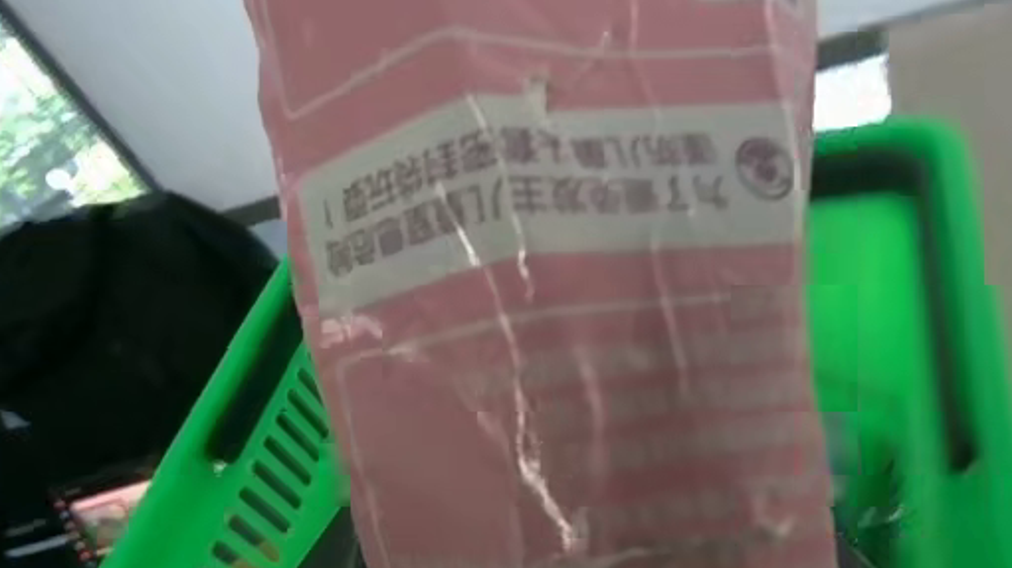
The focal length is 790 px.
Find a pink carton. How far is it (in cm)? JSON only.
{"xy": [537, 111], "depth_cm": 5.8}
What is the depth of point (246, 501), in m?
0.335
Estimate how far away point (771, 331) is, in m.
0.062
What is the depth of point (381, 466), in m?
0.062
